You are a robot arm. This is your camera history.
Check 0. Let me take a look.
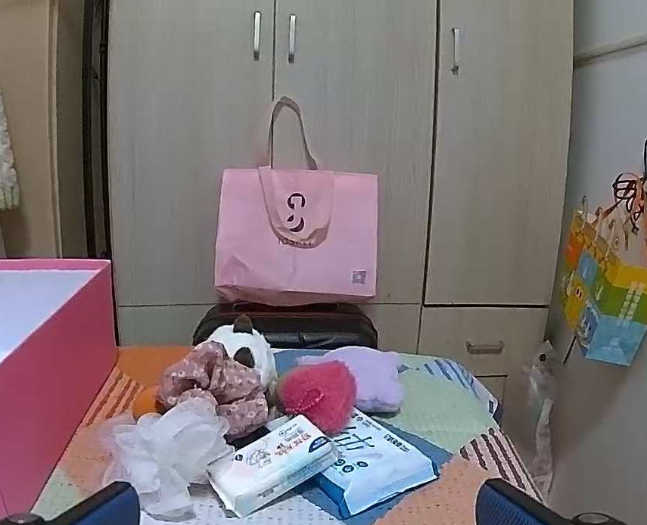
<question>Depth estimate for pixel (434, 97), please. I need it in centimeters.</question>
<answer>121.2 centimeters</answer>
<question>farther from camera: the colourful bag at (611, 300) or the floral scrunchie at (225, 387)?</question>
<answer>The colourful bag</answer>
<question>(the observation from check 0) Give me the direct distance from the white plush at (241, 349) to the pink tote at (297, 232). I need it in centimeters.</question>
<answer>67.8 centimeters</answer>
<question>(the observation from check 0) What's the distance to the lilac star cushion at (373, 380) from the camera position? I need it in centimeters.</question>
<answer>48.4 centimeters</answer>
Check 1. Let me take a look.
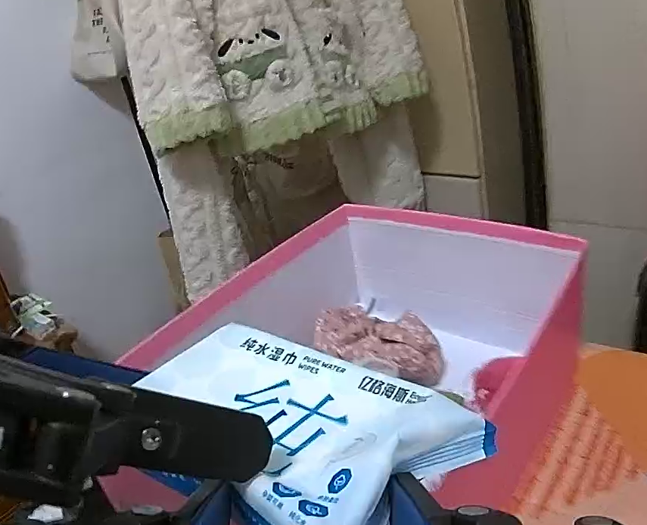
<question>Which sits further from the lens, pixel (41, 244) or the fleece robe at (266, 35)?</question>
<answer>Pixel (41, 244)</answer>
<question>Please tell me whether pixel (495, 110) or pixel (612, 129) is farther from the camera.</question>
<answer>Pixel (495, 110)</answer>
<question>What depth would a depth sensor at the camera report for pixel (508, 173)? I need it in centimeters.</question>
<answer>125.1 centimeters</answer>
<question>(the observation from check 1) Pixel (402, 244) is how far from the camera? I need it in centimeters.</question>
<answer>45.5 centimeters</answer>
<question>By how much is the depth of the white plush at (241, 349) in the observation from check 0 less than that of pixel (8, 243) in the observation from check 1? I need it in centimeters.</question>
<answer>75.8 centimeters</answer>
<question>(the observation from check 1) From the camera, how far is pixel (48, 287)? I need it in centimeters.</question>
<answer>130.8 centimeters</answer>
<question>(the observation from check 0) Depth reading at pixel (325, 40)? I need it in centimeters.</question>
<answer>115.7 centimeters</answer>
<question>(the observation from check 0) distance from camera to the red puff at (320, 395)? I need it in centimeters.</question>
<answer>41.1 centimeters</answer>
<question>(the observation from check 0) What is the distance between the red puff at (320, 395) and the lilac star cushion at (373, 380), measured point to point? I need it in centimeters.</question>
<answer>8.7 centimeters</answer>
